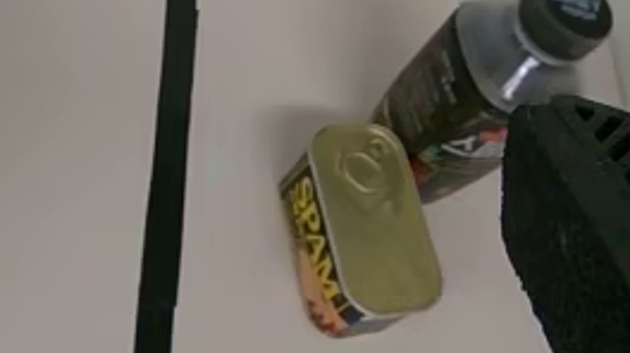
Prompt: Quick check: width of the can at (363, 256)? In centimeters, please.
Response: ~6.6 cm

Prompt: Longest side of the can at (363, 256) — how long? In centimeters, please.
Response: ~10.3 cm

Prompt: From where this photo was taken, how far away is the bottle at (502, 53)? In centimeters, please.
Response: ~43.4 cm

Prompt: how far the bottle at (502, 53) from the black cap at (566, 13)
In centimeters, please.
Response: ~3.6 cm

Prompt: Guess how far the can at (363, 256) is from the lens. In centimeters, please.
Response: ~45.2 cm

